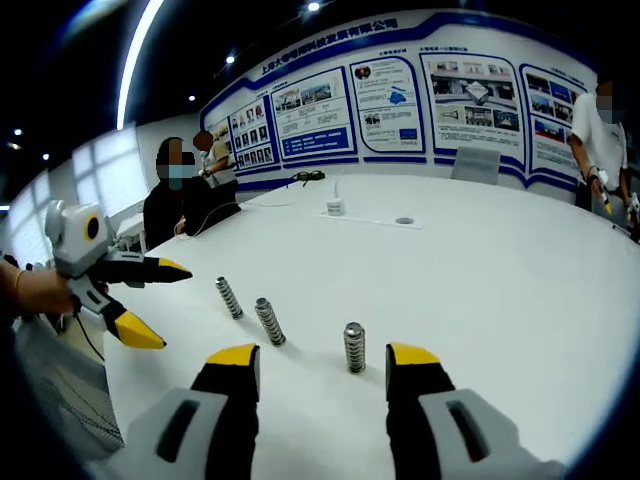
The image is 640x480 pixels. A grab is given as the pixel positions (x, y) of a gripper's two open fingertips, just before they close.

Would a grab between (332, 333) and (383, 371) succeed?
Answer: Yes

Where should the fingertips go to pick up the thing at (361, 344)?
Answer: [[333, 354], [377, 350]]

